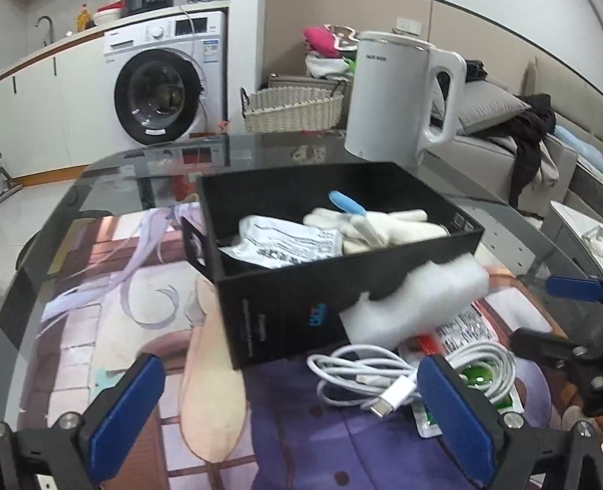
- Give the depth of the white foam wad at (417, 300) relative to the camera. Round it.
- Somewhere near 15cm.
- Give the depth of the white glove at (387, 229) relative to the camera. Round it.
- Somewhere near 22cm.
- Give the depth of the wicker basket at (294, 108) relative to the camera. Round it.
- Somewhere near 108cm.
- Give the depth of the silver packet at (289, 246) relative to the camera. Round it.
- Somewhere near 21cm.
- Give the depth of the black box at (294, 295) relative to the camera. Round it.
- Somewhere near 15cm.
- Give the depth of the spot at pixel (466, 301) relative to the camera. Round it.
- Somewhere near 16cm.
